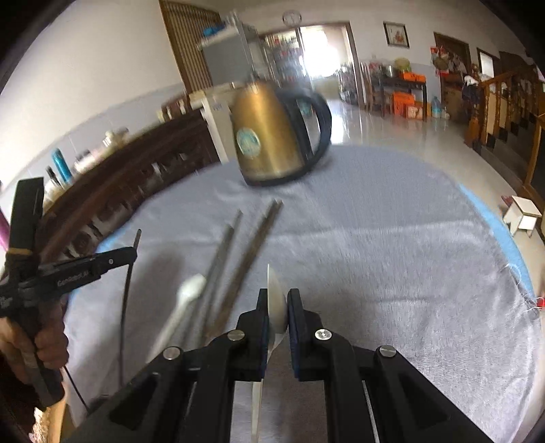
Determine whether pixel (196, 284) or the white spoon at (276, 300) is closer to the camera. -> Closer: the white spoon at (276, 300)
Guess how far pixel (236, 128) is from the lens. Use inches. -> Around 14.0 inches.
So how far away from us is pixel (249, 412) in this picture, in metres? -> Approximately 0.142 metres.
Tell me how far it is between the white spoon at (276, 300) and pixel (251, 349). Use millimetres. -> That's roughly 35 millimetres.
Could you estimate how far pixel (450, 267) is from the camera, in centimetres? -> It's about 19.1 centimetres away.
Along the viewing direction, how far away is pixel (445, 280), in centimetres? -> Roughly 18.2 centimetres.
